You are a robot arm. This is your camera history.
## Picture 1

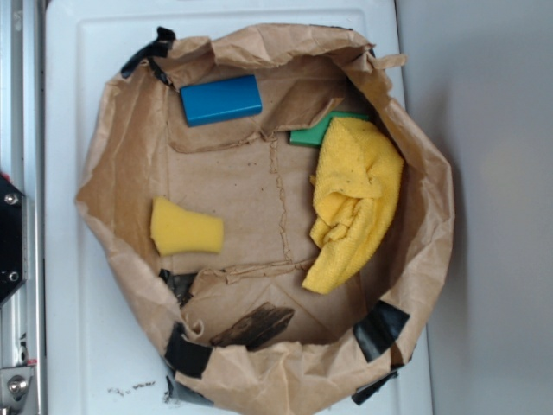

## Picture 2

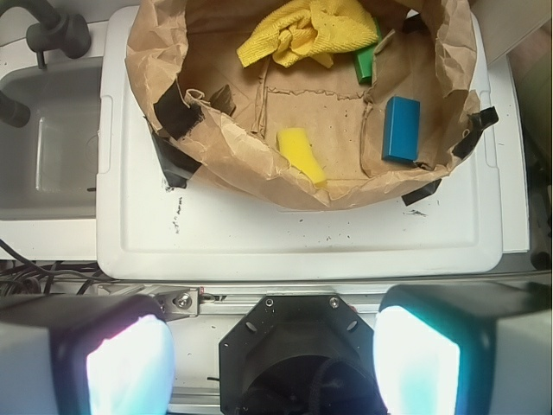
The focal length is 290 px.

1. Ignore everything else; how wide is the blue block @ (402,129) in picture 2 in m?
The blue block @ (402,129) in picture 2: about 0.033m.
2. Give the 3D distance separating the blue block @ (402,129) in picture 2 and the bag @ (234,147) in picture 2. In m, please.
It's about 0.190m.
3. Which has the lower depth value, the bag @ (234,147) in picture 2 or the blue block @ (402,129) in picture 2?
The bag is closer to the camera.
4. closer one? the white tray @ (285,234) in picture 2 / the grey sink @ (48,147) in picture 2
The white tray, by the look of it.
